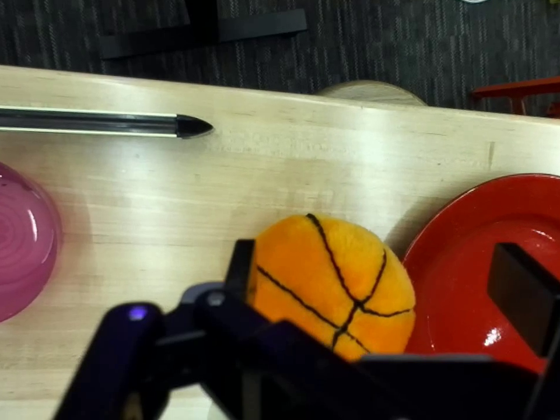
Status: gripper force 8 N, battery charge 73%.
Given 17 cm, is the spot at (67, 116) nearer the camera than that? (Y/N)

N

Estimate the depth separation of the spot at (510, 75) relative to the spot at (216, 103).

100.5 cm

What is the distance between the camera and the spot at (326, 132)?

35.5 cm

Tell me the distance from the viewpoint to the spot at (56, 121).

32.2 cm

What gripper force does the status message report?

8 N.

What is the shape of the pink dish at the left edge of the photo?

The pink dish appears to be round.

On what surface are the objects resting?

A light wooden tabletop.

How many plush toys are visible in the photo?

There is one plush toy visible.

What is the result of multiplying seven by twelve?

Seven multiplied by twelve equals eighty-four.

